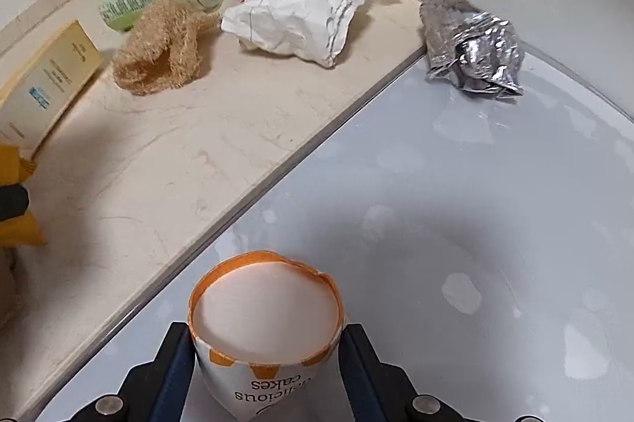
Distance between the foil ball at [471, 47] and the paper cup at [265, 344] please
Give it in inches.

About 7.6 in

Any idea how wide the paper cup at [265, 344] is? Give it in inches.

About 2.0 in

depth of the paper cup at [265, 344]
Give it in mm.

About 107 mm

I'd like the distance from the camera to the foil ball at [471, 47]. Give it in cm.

About 16.7 cm

